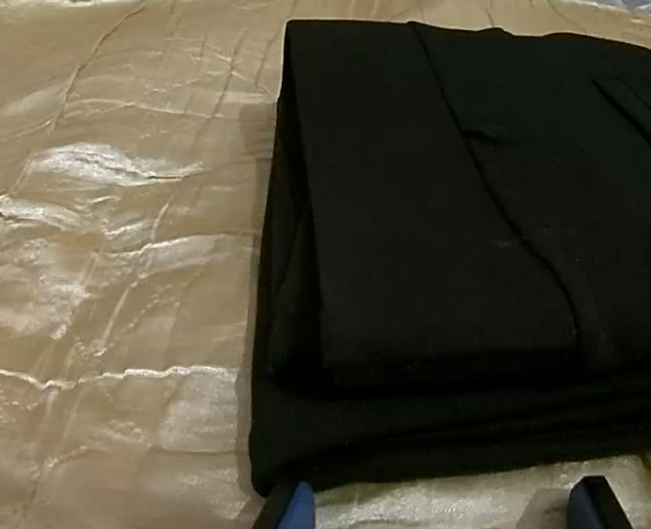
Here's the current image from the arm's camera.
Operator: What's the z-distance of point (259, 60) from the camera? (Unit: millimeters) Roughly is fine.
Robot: 292 mm
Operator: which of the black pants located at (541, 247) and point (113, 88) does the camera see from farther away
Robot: Point (113, 88)
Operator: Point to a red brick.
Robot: Not in frame
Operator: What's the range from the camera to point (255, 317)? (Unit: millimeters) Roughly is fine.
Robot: 158 mm
